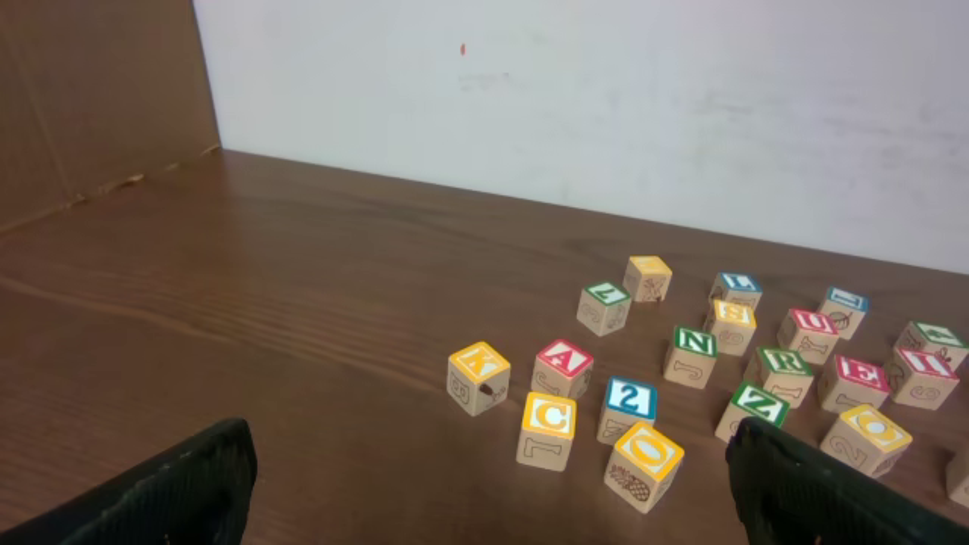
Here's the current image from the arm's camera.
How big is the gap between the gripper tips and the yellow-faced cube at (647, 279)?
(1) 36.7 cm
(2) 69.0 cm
1
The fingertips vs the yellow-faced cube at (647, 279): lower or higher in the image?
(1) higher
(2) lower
2
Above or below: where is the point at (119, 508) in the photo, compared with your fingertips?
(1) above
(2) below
2
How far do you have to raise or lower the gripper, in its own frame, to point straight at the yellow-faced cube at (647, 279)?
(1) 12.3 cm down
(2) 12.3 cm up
1
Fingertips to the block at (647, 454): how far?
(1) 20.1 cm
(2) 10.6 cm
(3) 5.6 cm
1
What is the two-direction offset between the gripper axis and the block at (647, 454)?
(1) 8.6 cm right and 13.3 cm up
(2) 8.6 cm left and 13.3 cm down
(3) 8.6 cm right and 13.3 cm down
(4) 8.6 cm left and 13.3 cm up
3
